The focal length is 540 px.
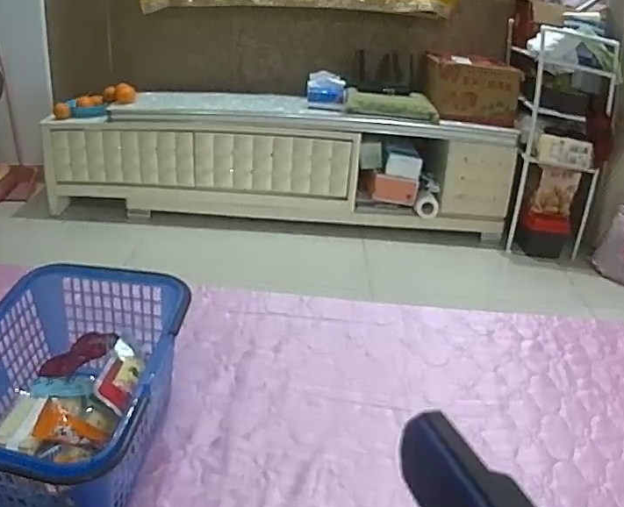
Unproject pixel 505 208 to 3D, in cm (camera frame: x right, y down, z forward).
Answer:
(73.4, -16.5, 192.5)

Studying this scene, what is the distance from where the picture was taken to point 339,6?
1840mm

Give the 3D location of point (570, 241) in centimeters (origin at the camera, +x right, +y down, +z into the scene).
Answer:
(102.7, -4.7, 193.9)

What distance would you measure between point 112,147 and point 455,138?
121.1cm

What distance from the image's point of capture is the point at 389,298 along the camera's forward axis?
5.277 feet

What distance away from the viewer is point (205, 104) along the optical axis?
6.037 feet

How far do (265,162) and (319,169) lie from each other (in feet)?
0.62

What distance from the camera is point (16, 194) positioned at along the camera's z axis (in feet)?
6.71

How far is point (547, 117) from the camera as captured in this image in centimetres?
173.2

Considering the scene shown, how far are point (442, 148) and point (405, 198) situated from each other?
226 millimetres

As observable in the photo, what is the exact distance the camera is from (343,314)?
0.72 metres

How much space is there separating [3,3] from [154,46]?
69.6 cm

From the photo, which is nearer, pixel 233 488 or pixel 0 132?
pixel 233 488

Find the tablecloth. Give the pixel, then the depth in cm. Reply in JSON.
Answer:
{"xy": [350, 453], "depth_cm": 50.7}

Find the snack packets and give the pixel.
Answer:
(78, 409)

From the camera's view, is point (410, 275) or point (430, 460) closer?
point (430, 460)

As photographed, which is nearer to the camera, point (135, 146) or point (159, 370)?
point (159, 370)

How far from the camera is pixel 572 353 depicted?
675 mm

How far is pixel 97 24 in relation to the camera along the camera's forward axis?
1.92 m
